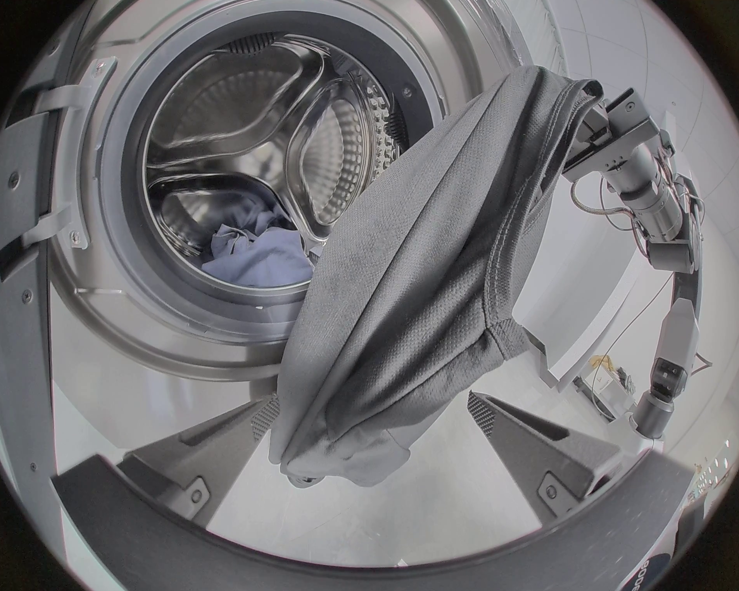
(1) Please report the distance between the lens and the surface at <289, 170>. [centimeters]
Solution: Estimated at 34.6 cm.
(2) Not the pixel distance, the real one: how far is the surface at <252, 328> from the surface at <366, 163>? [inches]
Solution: Looks like 17.2 in.
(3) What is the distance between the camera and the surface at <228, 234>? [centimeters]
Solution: It's roughly 26.9 cm from the lens.
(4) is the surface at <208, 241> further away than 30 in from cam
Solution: No
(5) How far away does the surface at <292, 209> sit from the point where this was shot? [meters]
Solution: The depth is 0.417 m.
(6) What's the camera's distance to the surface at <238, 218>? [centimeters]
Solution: I'd say 38.7 cm.
